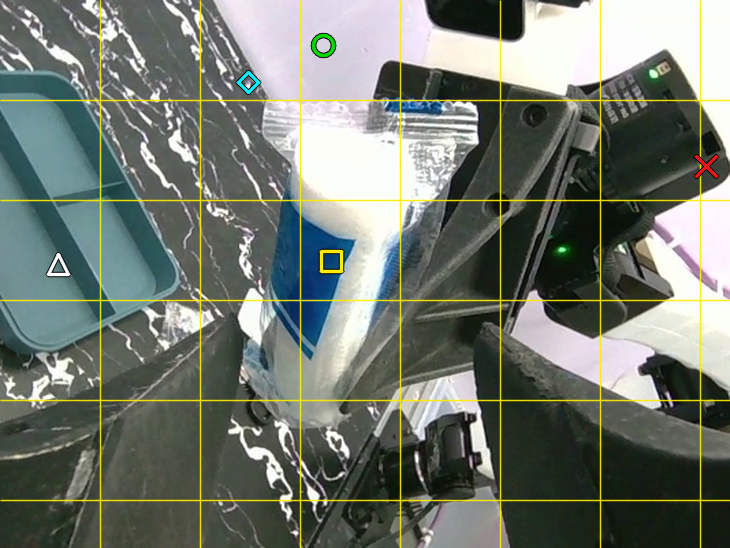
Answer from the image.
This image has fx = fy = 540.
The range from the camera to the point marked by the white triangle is 417 mm.
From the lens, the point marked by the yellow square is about 121 mm away.
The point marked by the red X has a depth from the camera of 248 mm.
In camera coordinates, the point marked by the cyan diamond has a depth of 756 mm.
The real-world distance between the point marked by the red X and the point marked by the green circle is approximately 650 mm.
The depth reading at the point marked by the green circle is 787 mm.
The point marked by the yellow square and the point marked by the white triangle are 378 mm apart.
